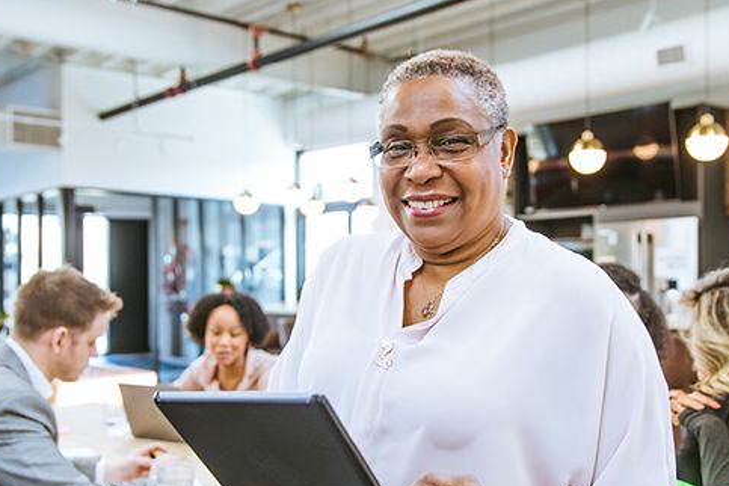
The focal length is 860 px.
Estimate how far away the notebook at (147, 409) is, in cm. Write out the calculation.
Opposite edges: (119, 384), (181, 441)
Physical size ≈ 32.1 cm
Size in the image = √((181 − 119)² + (441 − 384)²) = 84 px
Depth = focal length × physical size / size in the image = 860 × 32.1 / 84 = 328.6 cm
